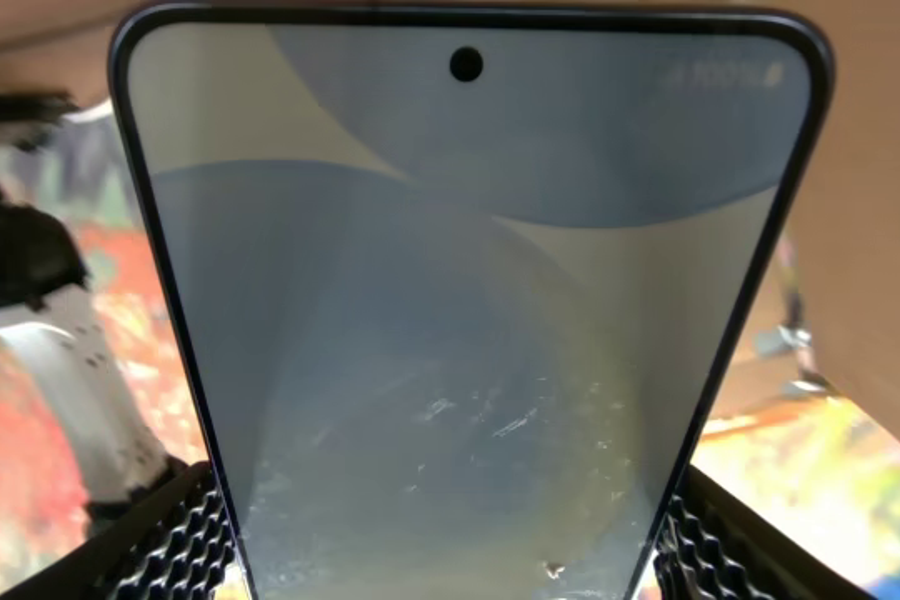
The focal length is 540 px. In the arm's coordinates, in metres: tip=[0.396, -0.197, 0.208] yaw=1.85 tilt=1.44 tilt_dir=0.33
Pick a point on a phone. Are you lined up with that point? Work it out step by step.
Phone: pixel (467, 190)
Going straight down, the gripper lands at: (420, 492)
Error right in the picture: about 0.025 m
Error up in the picture: about 0.015 m
Picture right, in the arm's axes = (cos(yaw), sin(yaw)) = (cos(1.85), sin(1.85)) = (-0.276, 0.961)
Picture up, in the arm's axes = (-sin(yaw), cos(yaw)) = (-0.961, -0.276)
Move = error right * picture right + error up * picture up = 0.025 * (-0.276, 0.961) + 0.015 * (-0.961, -0.276) = (-0.021, 0.020) m
New position = tip + move = (0.396, -0.197) + (-0.021, 0.020) = (0.375, -0.177) m
Length of the move = sqrt((-0.021)^2 + 0.020^2) = 0.029 m
Lined up (within 0.02 m)? 0.029 >= 0.02, so no
